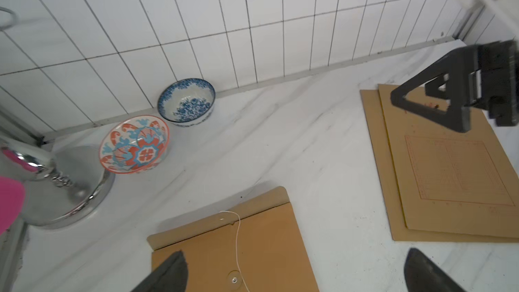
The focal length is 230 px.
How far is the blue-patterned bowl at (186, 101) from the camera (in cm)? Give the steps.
True span ≈ 11.5 cm
Edge pixels: (158, 102), (213, 102)
Apparent span = 213 - 158 = 55 px
Depth = focal length × true span / apparent span = 230 × 11.5 / 55 = 48.1 cm
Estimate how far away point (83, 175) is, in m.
0.421
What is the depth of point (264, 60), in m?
0.576
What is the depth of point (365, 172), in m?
0.454
